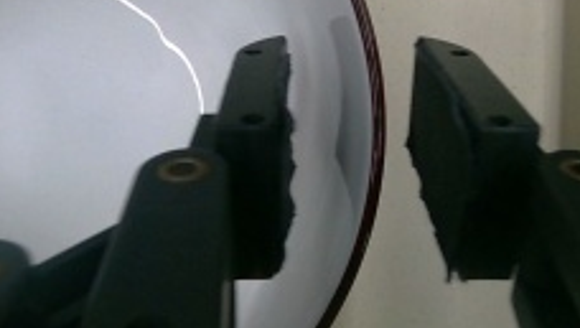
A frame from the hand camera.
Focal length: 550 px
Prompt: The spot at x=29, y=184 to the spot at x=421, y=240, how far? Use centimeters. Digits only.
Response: 10.3

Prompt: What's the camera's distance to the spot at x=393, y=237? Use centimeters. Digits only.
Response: 14.8

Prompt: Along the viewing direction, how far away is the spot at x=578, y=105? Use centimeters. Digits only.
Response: 14.4

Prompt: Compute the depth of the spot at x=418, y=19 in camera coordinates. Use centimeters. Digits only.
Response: 14.1

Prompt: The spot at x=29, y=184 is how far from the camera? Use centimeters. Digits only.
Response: 14.5

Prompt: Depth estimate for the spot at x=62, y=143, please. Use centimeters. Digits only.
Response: 14.4

